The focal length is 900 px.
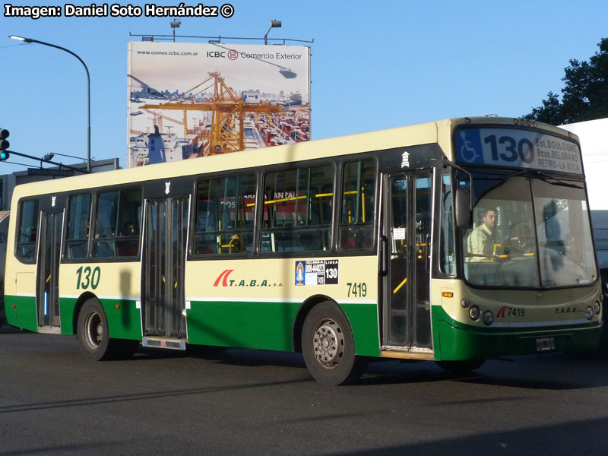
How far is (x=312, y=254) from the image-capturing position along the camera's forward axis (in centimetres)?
1112

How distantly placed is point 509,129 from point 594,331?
2566mm

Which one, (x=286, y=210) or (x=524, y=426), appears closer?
(x=524, y=426)

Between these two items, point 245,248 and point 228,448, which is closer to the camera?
point 228,448

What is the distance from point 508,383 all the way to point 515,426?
3.14m

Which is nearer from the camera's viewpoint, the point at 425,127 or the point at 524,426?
the point at 524,426

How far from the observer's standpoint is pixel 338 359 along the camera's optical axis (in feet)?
35.4

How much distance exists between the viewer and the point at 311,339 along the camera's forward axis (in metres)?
11.1

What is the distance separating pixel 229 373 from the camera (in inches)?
503

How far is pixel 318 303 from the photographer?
36.5 feet

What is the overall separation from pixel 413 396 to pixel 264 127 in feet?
110

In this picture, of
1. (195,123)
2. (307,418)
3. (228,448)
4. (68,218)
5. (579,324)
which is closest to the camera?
(228,448)

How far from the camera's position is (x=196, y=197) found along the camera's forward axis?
13102 mm

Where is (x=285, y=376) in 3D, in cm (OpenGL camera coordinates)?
(-25, -202, -1221)

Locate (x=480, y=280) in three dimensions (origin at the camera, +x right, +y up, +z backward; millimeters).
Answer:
(1874, -560, -9539)

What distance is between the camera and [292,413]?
352 inches

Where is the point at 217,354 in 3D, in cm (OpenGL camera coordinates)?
(-148, -218, -1547)

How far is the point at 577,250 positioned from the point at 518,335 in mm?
1532

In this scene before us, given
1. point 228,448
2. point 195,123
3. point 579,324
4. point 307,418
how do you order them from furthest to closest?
point 195,123 → point 579,324 → point 307,418 → point 228,448

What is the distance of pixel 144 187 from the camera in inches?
560

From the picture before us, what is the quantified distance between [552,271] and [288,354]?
6.53m

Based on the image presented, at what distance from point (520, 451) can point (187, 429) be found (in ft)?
9.76

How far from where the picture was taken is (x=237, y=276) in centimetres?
1216
